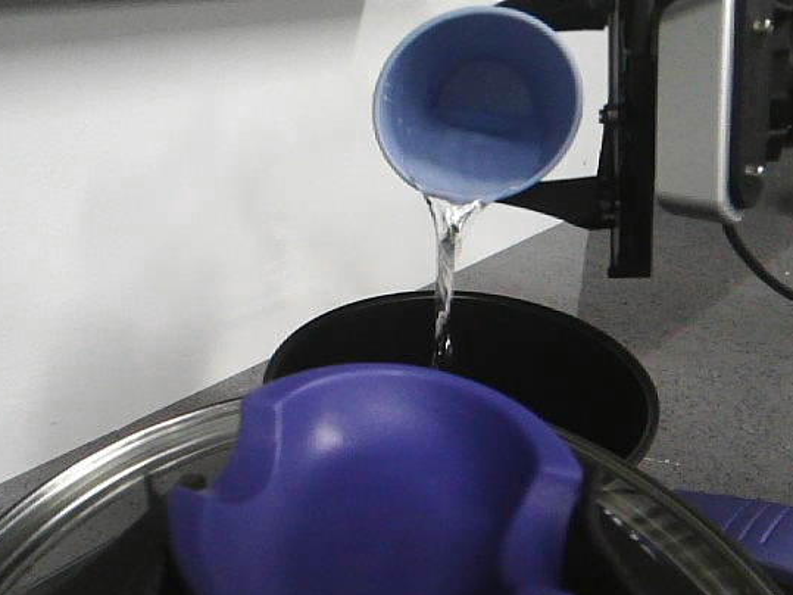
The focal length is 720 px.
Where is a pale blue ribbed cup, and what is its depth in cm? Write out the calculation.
Location: (478, 92)
Endpoints: (374, 104), (580, 104)
Span in the image = 580 − 374 = 206 px
Actual span ≈ 8.9 cm
Distance = focal length × actual span / span in the image = 720 × 8.9 / 206 = 31.1 cm
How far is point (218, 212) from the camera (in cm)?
50.6
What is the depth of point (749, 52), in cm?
23.1
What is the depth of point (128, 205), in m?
0.46
